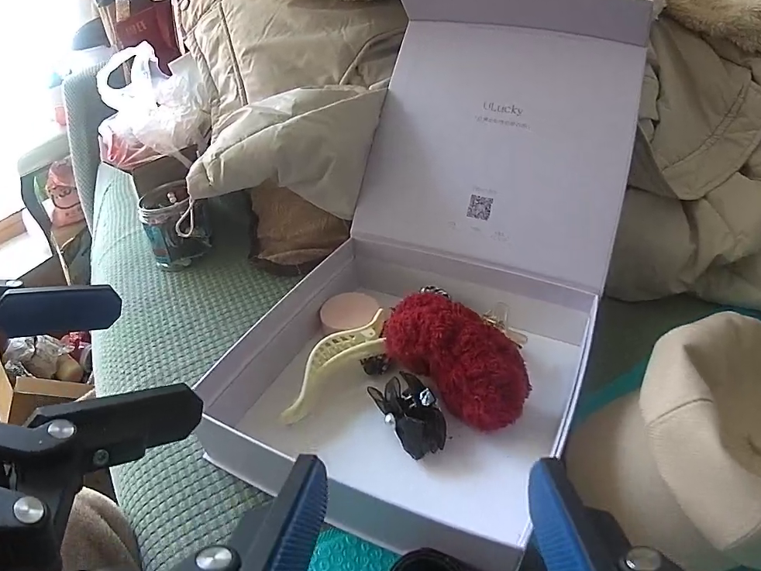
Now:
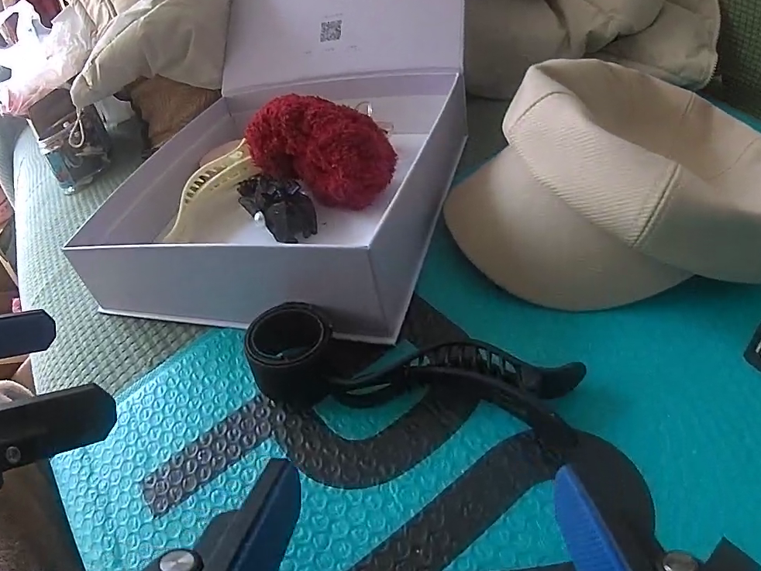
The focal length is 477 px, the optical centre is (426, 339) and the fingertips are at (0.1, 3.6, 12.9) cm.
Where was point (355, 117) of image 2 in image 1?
[504, 348]
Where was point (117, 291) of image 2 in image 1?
[236, 462]
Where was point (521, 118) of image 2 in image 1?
[664, 416]
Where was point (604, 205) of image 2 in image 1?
[710, 522]
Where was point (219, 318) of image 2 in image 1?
[345, 524]
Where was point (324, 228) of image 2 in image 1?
[451, 443]
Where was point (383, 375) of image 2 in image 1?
out of view
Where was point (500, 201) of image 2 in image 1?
[622, 476]
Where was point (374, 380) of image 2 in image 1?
out of view
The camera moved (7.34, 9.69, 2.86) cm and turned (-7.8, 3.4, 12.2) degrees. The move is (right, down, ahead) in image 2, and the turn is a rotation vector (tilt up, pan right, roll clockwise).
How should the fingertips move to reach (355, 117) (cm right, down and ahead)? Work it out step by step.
Match in image 1: (504, 348)
Lens distortion: too large to triangulate
Depth ≈ 27.6 cm
Right of the camera ≈ -4.5 cm
Down from the camera ≈ -14.1 cm
From the fingertips = (right, down, depth) − fingertips = (-4.5, -14.1, 27.6) − (0.1, 3.6, 12.9) = (-4.6, -17.7, 14.7) cm
Between the fingers? no
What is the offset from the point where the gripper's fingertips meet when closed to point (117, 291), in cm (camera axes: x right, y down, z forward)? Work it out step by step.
Match in image 1: (236, 462)
Lens distortion: too large to triangulate
Depth ≈ 25.9 cm
Right of the camera ≈ -19.9 cm
Down from the camera ≈ -3.1 cm
From the fingertips = (right, down, depth) − fingertips = (-19.9, -3.1, 25.9) − (0.1, 3.6, 12.9) = (-20.0, -6.7, 13.0) cm
Between the fingers? no
